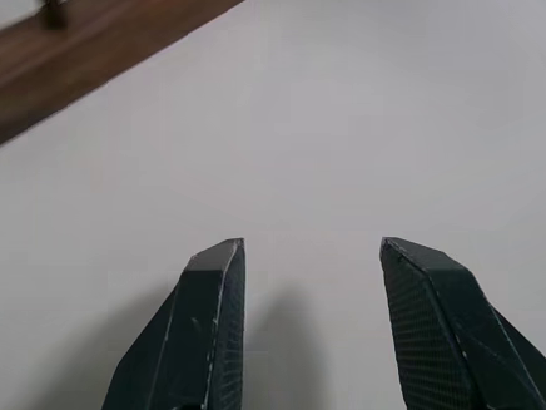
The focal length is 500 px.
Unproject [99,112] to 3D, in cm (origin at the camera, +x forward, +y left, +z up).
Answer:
(16.6, 5.8, 3.1)

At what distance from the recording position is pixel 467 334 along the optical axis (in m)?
0.069

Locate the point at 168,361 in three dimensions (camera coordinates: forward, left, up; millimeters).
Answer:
(67, 14, -21)

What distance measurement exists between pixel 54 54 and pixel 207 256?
0.102 m

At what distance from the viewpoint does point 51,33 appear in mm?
167

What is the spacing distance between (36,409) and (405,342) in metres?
0.076

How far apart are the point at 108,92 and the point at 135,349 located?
126 millimetres

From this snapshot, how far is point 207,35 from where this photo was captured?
199mm

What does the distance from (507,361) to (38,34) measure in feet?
0.552

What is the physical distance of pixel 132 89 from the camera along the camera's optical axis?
0.175 meters

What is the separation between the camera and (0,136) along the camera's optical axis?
153 mm

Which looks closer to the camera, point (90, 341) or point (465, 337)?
point (465, 337)

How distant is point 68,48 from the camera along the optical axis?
0.537 feet

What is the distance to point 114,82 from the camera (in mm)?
177

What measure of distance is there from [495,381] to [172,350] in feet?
0.141

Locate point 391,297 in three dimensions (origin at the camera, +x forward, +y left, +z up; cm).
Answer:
(10.6, -2.5, -2.0)

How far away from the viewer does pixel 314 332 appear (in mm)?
114

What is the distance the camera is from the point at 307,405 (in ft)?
0.338

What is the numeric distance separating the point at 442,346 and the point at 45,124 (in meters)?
0.141
